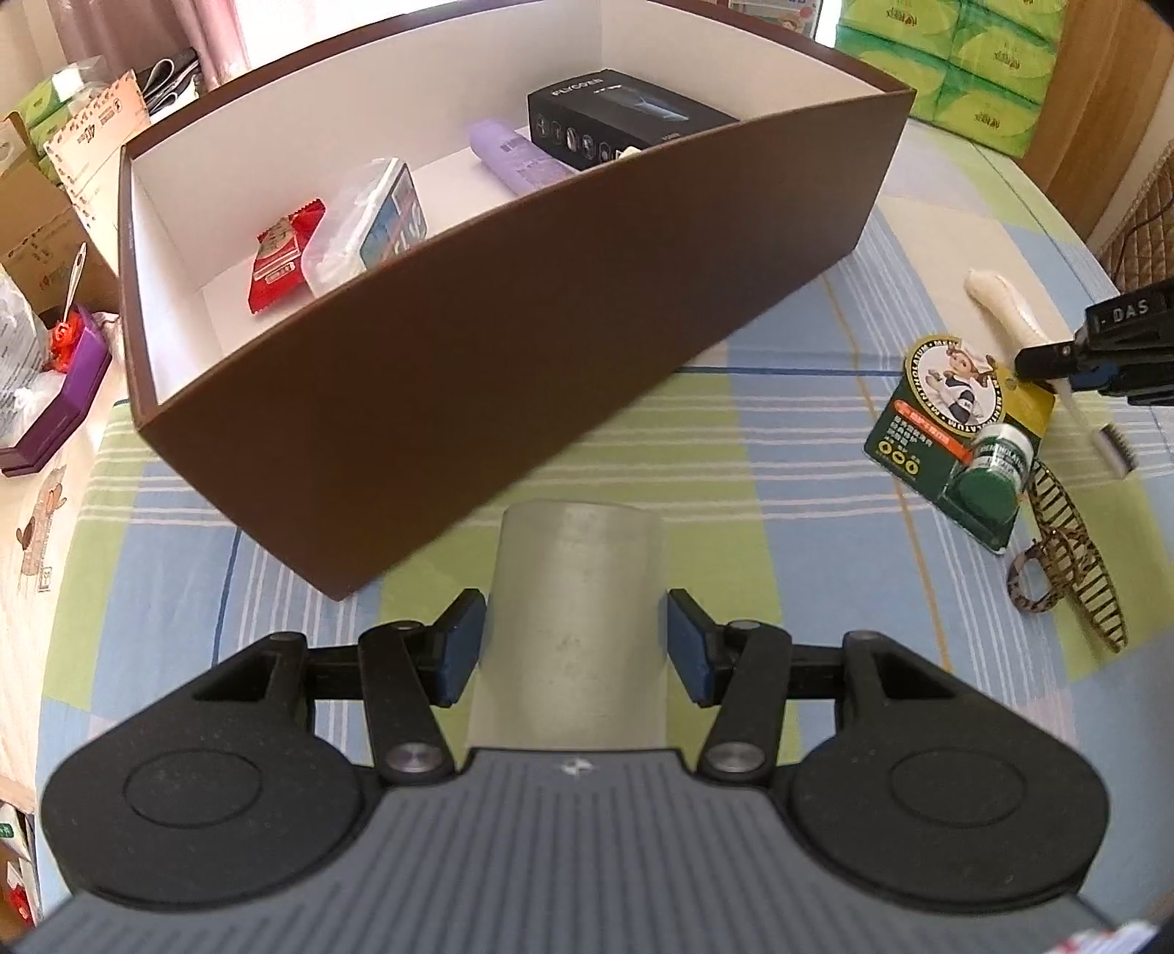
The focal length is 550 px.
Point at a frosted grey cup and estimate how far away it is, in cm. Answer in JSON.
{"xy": [577, 587], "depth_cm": 11.7}
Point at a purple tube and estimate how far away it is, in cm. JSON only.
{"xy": [513, 158], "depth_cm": 29.1}
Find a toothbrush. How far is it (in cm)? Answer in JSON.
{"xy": [1006, 309], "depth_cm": 25.3}
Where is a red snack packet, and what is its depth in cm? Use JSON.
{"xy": [282, 257], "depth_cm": 24.7}
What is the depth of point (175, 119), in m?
0.186
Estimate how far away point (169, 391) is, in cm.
11.0
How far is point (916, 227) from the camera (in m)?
0.308
